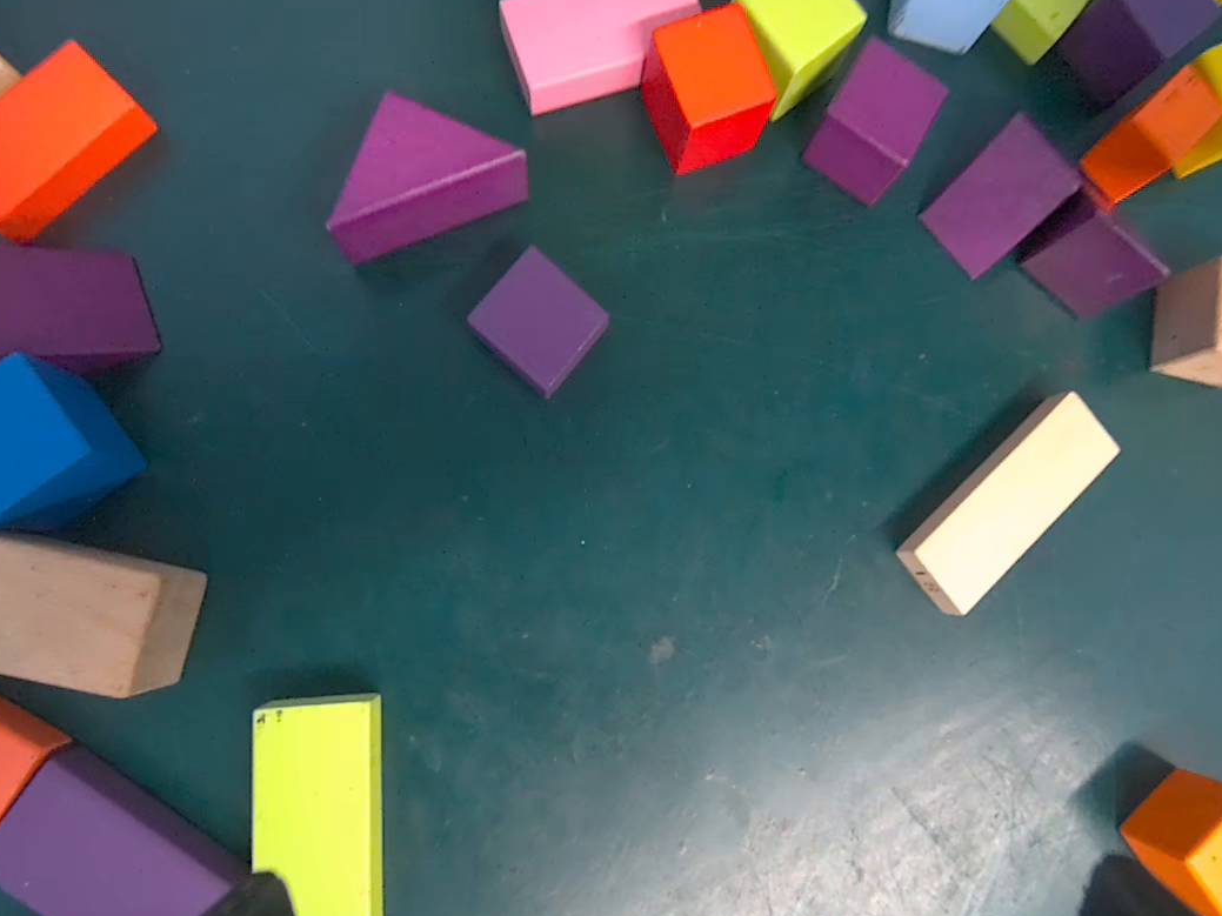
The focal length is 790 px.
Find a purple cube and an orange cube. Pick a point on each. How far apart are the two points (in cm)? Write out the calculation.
Purple cube: pixel (889, 98), depth ≈ 23.7 cm
Orange cube: pixel (1203, 837), depth ≈ 23.0 cm
Offset in the image plane ≈ 22.3 cm
Depth offset = 23.7 - 23.0 = 0.7 cm
Distance = √(offset in the image plane² + depth offset²) = √(22.3² + 0.7²) = 22.3 cm
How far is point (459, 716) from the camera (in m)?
0.227
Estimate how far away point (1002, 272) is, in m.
0.269
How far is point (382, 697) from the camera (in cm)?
22.4
